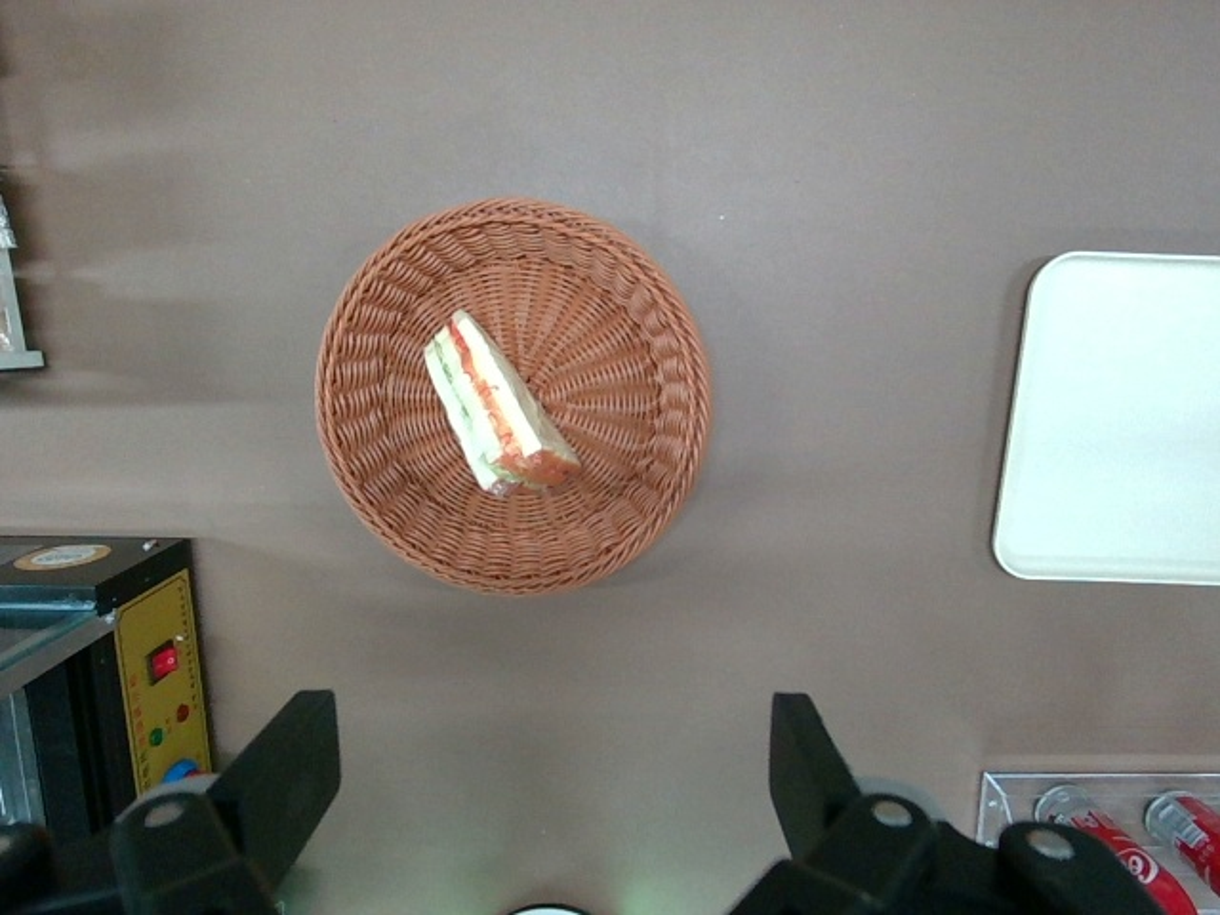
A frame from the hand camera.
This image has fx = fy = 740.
Does the round reddish-brown woven wicker basket at x=630, y=288 need a bigger clear spot on the shelf than the sandwich before the robot sets it down? Yes
Would it be a mistake to say the sandwich is bigger than the round reddish-brown woven wicker basket at x=630, y=288? Yes
